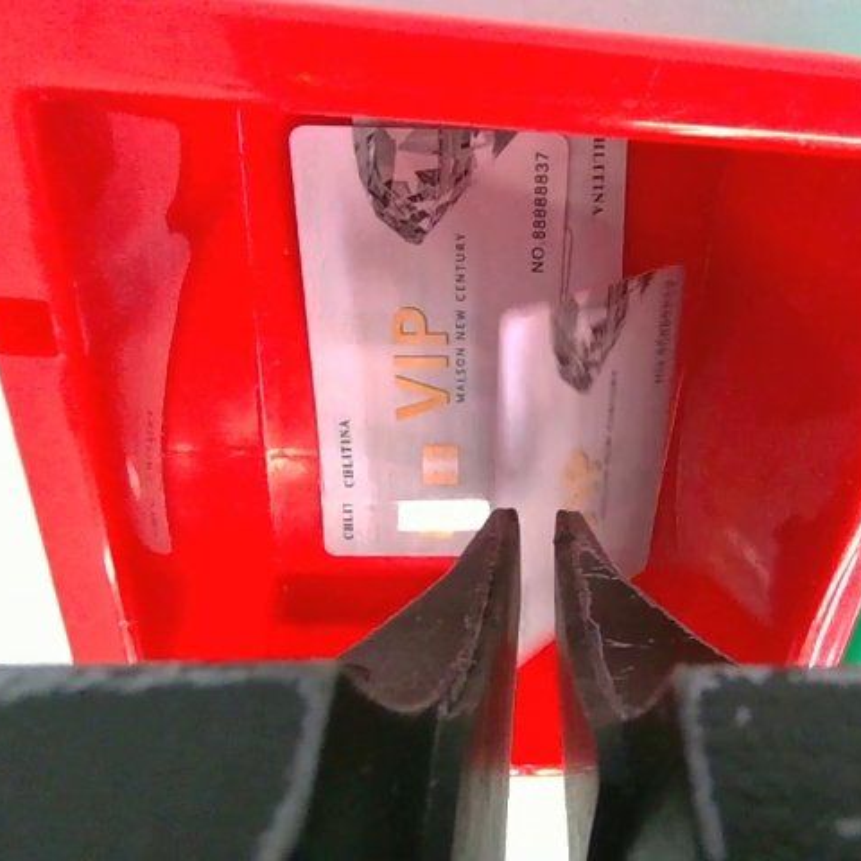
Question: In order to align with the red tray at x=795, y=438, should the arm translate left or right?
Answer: Right.

